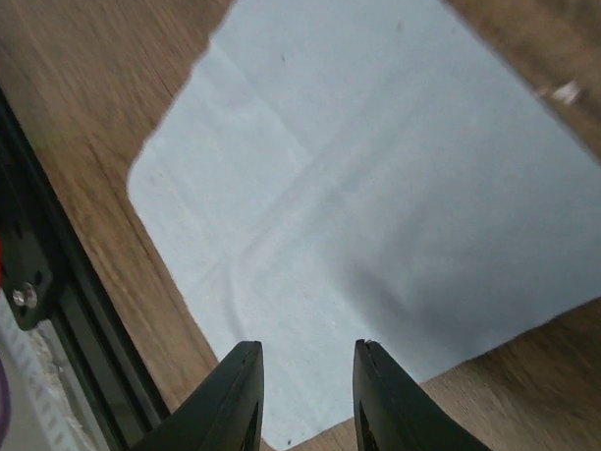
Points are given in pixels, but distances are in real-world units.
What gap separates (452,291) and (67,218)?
209mm

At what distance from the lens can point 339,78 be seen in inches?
4.48

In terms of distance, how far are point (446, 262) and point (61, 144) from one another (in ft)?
0.682

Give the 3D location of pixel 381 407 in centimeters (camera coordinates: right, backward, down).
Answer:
(1.5, -7.2, 3.4)

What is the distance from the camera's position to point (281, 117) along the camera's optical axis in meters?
0.127

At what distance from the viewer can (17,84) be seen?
23.1cm

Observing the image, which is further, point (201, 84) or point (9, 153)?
point (9, 153)

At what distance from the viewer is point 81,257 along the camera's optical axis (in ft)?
0.687

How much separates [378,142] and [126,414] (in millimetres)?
190

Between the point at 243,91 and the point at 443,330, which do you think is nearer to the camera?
the point at 443,330

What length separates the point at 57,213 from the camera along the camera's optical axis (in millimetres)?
217

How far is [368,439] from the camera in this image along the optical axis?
8.5cm

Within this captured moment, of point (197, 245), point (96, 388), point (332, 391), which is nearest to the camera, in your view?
point (332, 391)

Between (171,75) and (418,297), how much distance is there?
12.7cm

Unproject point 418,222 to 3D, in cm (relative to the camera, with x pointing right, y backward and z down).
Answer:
(3.3, -10.6, -0.1)

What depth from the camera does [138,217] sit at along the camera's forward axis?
0.177 meters

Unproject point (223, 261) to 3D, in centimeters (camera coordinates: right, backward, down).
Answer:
(-3.0, -14.9, 1.4)

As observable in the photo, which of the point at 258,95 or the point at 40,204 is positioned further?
the point at 40,204

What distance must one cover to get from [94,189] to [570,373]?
0.206m

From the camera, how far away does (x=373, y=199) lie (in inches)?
4.41

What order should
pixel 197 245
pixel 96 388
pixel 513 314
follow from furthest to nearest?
1. pixel 96 388
2. pixel 197 245
3. pixel 513 314

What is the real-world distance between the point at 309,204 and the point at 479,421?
78 millimetres

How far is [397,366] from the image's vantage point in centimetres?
7.7
